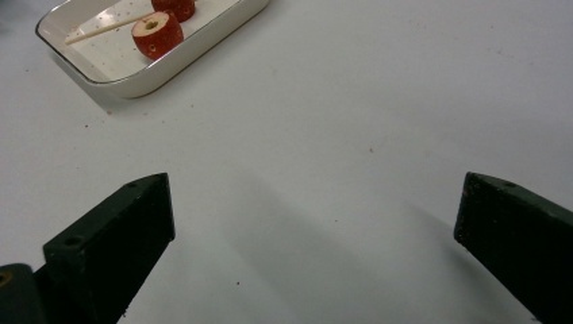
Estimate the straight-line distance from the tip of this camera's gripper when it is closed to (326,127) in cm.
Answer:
3.9

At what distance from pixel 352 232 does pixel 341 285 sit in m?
0.020

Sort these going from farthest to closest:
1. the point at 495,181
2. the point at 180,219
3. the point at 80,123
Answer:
1. the point at 80,123
2. the point at 180,219
3. the point at 495,181

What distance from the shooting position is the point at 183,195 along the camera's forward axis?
0.446ft

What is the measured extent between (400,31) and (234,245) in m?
0.150

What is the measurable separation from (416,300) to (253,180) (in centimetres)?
7.8

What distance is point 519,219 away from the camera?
0.210ft

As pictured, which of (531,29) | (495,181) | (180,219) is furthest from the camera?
(531,29)

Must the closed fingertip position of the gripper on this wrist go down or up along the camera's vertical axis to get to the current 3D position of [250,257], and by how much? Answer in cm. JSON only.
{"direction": "down", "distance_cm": 3.0}

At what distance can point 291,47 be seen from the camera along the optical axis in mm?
181

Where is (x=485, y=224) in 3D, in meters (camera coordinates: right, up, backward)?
(0.050, -0.016, -0.073)

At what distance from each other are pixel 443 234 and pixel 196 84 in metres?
0.153

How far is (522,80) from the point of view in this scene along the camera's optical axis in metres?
0.135

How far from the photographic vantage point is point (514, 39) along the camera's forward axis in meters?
0.150

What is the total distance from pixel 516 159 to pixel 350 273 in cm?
8.0

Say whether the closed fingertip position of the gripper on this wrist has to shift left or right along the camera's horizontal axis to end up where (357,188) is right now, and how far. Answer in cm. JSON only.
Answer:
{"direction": "right", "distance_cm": 2.1}

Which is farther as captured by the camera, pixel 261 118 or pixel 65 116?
pixel 65 116

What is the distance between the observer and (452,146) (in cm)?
12.4

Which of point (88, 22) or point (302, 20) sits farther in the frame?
point (88, 22)

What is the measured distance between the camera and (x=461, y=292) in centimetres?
9.4

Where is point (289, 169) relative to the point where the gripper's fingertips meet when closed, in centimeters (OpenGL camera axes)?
(-0.7, 0.3, -2.0)

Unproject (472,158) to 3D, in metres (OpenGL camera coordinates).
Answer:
(0.076, 0.001, -0.119)

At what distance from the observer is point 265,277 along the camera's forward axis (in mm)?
108

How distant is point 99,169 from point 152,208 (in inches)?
3.92

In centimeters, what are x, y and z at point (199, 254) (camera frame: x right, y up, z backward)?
(-3.5, -3.7, -11.8)

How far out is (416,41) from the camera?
0.164 meters

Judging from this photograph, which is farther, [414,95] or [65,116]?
[65,116]
